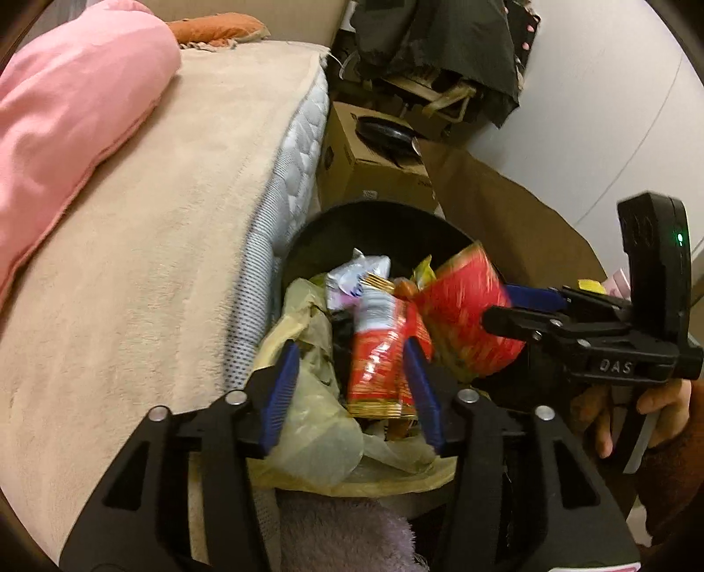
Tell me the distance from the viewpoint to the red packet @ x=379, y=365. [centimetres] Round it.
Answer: Roughly 15 cm.
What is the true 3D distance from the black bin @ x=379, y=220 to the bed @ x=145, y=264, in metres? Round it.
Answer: They're about 0.19 m apart.
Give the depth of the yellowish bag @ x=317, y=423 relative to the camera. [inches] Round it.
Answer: 4 in or so.
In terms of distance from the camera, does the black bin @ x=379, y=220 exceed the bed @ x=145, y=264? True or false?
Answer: True.
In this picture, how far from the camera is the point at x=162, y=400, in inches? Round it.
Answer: The point at x=162, y=400 sits about 3 in away.
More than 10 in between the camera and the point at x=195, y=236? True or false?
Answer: False.
